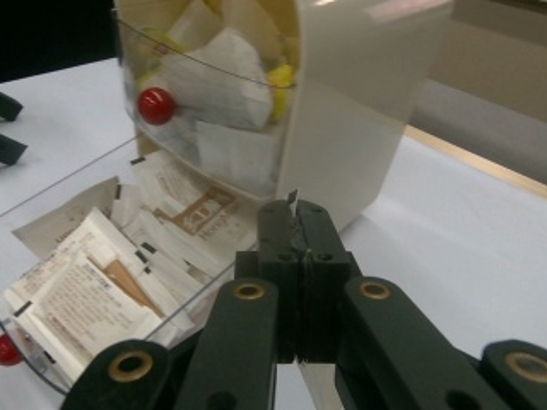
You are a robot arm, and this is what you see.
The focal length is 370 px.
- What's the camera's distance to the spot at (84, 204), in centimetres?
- approximately 22.7 cm
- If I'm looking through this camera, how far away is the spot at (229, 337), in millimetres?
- approximately 59 mm
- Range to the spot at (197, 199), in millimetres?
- approximately 236 mm
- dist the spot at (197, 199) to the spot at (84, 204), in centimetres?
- approximately 7.1 cm
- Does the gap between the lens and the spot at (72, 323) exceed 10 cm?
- yes
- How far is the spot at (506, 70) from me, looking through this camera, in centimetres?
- approximately 130.5 cm
